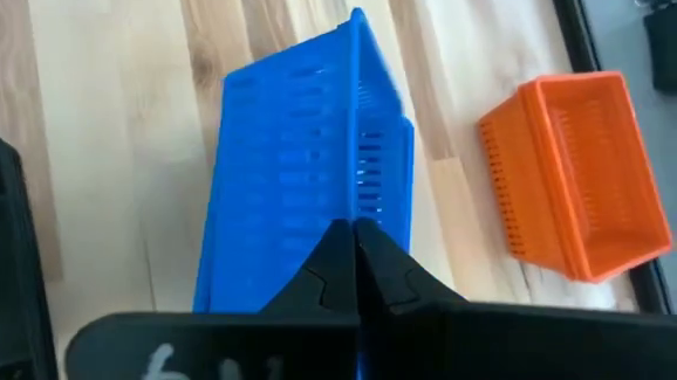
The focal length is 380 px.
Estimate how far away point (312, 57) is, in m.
0.135
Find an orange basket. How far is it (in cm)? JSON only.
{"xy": [576, 117], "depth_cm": 35.3}
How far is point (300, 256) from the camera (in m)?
0.121
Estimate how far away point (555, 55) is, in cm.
40.6
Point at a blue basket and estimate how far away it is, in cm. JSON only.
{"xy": [316, 150], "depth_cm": 12.6}
